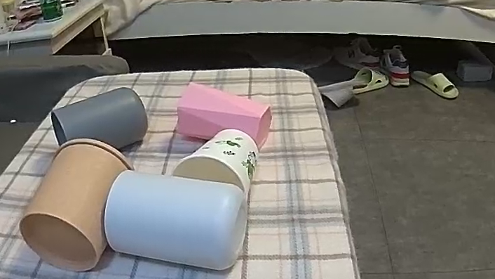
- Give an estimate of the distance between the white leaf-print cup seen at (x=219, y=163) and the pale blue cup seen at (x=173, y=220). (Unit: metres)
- 0.069 metres
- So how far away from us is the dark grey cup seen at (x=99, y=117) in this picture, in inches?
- 19.1 inches
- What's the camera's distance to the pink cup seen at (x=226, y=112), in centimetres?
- 47.8 centimetres
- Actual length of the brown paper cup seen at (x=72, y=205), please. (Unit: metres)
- 0.115 metres
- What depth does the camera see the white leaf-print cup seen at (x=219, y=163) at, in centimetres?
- 36.6 centimetres
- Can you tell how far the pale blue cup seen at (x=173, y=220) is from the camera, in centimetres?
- 32.6 centimetres
